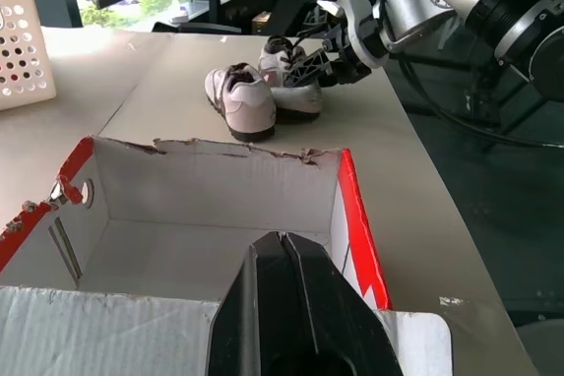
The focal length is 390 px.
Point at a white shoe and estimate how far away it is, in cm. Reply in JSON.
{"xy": [236, 91], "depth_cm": 38.7}
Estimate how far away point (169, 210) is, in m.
0.301
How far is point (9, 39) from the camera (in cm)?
41.2
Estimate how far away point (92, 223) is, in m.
0.278
